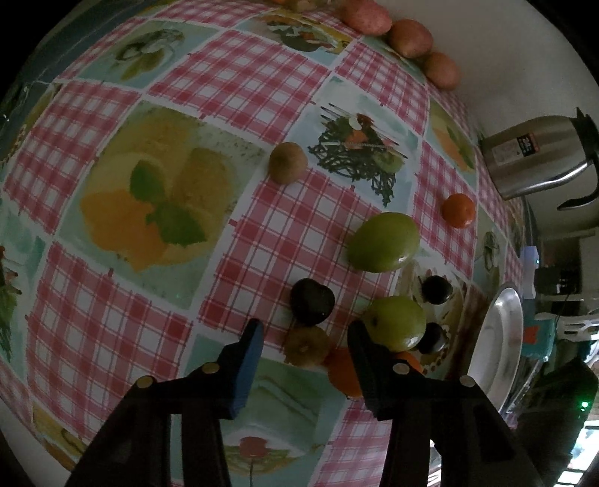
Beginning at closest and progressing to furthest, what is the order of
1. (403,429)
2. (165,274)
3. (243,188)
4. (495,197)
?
(403,429)
(165,274)
(243,188)
(495,197)

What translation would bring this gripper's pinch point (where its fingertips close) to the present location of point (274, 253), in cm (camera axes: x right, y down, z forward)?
(-1.7, -4.1, 0.9)

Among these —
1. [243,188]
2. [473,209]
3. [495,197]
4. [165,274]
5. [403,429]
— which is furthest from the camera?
[495,197]

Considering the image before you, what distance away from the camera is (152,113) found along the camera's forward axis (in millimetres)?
112

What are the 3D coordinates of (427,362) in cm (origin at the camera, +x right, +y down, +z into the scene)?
(11.9, 9.5, 18.3)

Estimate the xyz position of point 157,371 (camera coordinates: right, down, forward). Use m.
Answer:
(-0.086, 0.064, 0.104)

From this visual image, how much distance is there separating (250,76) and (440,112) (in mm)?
264

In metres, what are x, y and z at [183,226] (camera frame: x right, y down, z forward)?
(-0.070, -0.021, 0.121)

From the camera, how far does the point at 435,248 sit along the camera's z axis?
0.635 feet

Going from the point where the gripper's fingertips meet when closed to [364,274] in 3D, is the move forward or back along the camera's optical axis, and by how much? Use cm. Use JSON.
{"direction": "forward", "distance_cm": 3.2}

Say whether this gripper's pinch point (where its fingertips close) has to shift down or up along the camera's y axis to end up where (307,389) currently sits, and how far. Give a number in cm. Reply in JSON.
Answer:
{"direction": "down", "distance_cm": 5.0}

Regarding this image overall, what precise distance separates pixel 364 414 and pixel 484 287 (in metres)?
0.22

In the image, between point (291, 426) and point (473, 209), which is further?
point (473, 209)

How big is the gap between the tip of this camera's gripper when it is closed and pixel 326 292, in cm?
2.3

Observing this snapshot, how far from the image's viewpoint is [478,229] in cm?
23.5

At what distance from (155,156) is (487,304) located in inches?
15.23

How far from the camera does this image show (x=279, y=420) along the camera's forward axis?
0.420ft

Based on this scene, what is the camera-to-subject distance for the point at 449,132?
0.763 feet

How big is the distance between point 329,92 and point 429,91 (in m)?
0.20

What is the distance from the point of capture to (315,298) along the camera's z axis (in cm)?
12.7

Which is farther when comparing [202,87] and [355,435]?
[355,435]

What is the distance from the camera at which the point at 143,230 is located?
0.364 ft

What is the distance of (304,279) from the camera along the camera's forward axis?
0.432ft

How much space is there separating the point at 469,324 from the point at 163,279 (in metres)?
0.30

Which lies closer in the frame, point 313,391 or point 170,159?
point 170,159

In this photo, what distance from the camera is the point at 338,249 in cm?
15.6

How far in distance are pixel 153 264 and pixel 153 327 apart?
0.119ft
